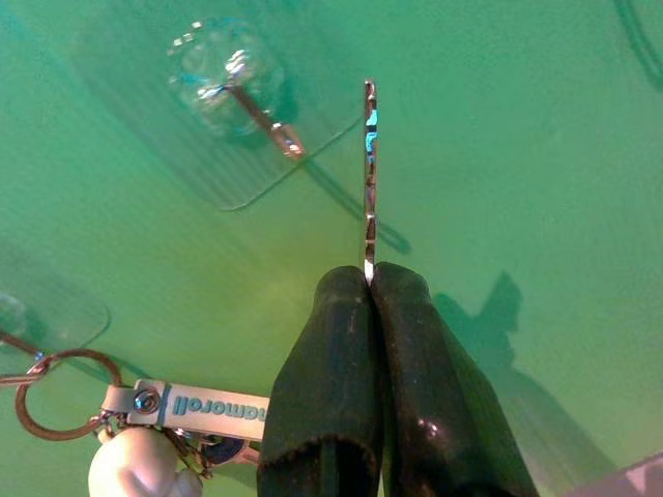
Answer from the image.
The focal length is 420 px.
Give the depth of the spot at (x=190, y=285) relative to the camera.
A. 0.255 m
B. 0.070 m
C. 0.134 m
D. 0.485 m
C.
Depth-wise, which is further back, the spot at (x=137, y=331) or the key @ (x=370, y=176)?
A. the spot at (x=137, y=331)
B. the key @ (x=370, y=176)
A.
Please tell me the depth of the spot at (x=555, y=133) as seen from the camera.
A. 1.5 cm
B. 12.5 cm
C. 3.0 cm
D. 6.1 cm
B.
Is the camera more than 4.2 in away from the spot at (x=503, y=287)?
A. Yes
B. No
A.
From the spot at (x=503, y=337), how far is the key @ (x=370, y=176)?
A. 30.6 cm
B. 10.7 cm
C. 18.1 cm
B.
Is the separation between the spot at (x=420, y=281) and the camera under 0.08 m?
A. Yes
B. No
B.
